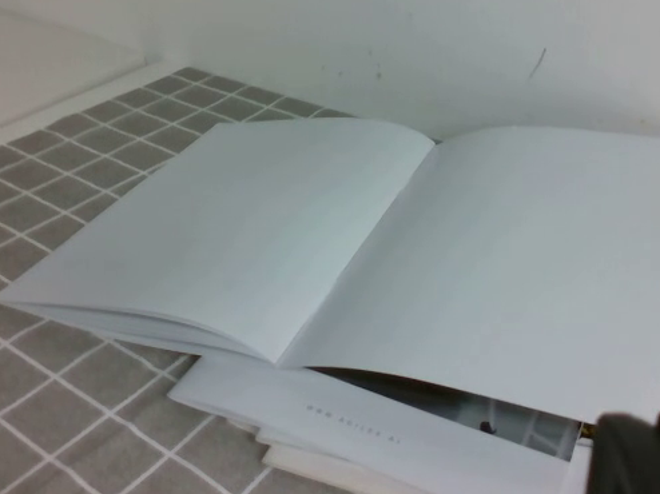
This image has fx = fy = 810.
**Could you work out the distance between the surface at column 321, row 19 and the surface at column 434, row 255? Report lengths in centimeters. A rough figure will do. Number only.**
33

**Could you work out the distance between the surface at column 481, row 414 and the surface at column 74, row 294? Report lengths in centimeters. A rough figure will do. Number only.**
26

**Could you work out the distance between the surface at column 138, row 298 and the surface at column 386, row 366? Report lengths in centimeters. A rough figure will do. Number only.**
16

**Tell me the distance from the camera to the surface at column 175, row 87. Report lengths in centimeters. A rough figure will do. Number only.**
84

